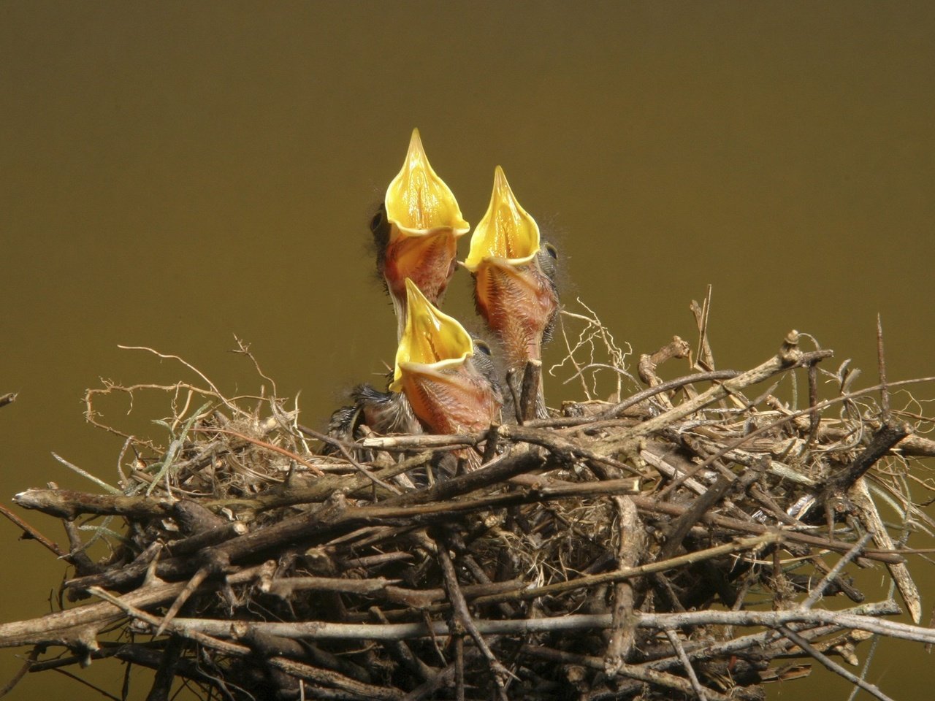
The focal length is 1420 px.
Which is closest to the camera between the spot at x=437, y=343 and the dry stick at x=632, y=570? -> The dry stick at x=632, y=570.
Measure the straight-line distance from the twig at x=836, y=571 to the dry stick at x=632, y=570. -> 1.8 inches.
What's the depth to the twig at x=836, y=571? -> 12.1 inches.
Tell me the distance from the viewpoint to the spot at x=388, y=416. -> 16.0 inches.
The spot at x=437, y=343 is how far from the spot at x=230, y=576? -> 4.1 inches.
I'm trying to figure out if the spot at x=529, y=279 or the spot at x=230, y=576 is closer to the camera. Which? -> The spot at x=230, y=576.
